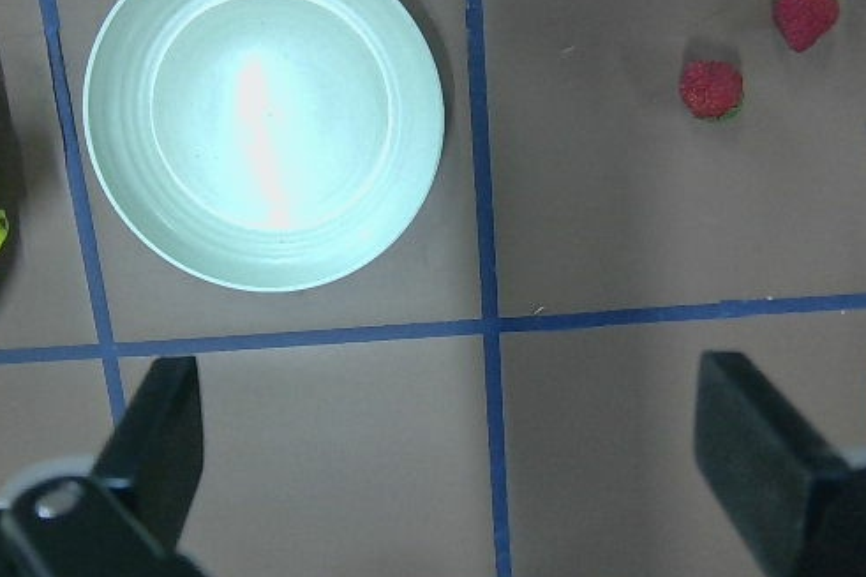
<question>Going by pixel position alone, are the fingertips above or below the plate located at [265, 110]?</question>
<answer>The fingertips appear below the plate located at [265, 110] in the camera image.</answer>
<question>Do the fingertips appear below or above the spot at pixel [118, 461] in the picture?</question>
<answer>The fingertips appear above the spot at pixel [118, 461] in the picture.</answer>
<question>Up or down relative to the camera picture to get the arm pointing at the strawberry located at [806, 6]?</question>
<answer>The answer is up.</answer>
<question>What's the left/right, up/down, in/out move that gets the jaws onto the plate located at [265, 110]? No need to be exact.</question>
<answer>Looks like 0.09 meters to the left, 0.01 meters up and 0.31 meters forward.</answer>
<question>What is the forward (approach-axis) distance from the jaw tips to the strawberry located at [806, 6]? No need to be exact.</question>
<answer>The strawberry located at [806, 6] is 0.29 meters ahead.</answer>
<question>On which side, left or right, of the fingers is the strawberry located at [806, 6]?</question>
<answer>Hmm, right.</answer>
